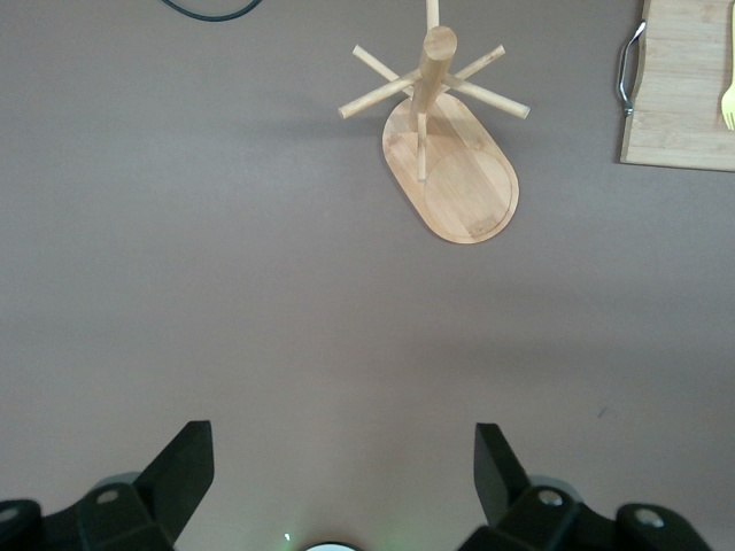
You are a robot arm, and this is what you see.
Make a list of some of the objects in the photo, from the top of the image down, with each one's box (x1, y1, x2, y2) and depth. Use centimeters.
- wooden cutting board: [621, 0, 735, 171], 56.8 cm
- wooden mug tree: [339, 0, 529, 243], 60.2 cm

